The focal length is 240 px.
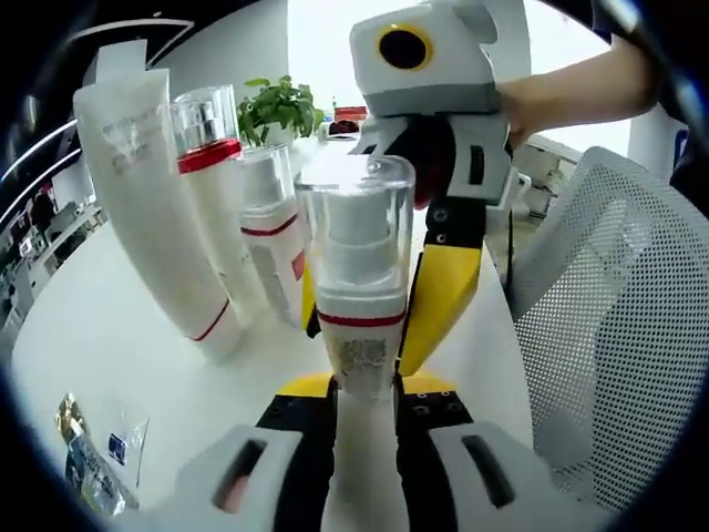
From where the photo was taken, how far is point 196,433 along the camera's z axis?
91 millimetres

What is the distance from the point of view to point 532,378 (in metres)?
0.13

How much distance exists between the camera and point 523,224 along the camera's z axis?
1.89 metres

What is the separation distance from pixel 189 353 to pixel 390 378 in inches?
6.20

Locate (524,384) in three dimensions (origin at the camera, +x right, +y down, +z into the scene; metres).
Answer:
(0.112, 0.081, 0.114)

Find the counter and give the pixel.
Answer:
(111, 367)

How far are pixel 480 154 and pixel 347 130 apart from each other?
4.678ft

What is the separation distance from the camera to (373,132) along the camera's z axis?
0.13 m

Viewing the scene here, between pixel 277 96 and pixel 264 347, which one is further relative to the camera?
pixel 277 96

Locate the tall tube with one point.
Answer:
(151, 201)

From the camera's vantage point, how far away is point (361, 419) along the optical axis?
11.2cm

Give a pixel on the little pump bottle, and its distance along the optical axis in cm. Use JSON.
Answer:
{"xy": [356, 276], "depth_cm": 6.2}

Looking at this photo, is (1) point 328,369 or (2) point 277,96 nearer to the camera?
(1) point 328,369

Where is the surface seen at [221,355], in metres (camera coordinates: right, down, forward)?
(-0.097, 0.063, 0.134)

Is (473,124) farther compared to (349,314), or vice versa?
(473,124)

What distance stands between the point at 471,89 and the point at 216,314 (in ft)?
0.64

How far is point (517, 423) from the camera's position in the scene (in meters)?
0.09

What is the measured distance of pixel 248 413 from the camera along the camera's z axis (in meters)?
0.11

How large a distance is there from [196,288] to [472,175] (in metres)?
0.15

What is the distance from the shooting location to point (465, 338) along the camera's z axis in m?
0.15
